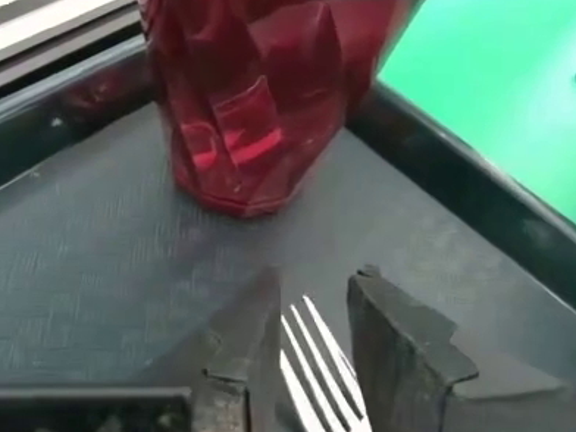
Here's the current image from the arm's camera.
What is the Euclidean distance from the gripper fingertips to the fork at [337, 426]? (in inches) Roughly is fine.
3in
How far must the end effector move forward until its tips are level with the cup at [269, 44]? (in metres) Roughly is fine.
0.03m
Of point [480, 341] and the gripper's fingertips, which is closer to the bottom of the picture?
point [480, 341]
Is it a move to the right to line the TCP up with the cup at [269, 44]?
no
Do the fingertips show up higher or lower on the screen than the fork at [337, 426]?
higher
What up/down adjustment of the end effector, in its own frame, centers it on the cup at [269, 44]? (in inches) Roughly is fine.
2in up
